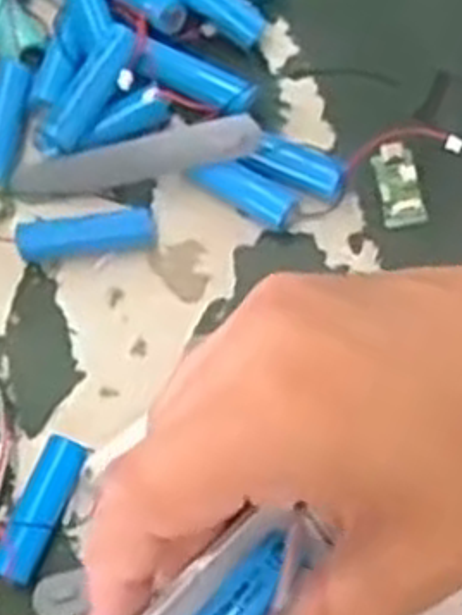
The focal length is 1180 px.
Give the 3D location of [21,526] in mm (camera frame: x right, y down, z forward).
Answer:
(-69, 72, 387)

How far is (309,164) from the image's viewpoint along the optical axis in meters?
0.429

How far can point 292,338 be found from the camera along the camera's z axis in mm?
268

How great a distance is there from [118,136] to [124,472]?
0.637 feet

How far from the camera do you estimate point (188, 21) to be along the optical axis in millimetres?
458

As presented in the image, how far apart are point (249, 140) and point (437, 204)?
0.071 m

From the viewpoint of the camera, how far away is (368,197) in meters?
0.432

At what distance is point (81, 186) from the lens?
44.4 centimetres

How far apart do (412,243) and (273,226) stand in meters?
0.051

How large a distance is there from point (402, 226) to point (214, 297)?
0.238 ft

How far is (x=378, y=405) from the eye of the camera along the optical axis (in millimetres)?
263

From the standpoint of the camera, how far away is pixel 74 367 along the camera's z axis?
1.390 feet

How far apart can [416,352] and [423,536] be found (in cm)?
4.3

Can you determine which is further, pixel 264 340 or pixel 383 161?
pixel 383 161

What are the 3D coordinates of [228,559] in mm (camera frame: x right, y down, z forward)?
(-1, 65, 303)

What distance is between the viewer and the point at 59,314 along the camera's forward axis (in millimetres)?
432

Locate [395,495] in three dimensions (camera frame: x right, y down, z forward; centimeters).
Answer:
(3.8, 4.3, 26.6)

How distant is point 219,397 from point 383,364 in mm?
38

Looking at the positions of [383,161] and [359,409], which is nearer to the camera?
[359,409]

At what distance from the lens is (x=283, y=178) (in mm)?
430

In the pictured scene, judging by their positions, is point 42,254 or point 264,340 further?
point 42,254
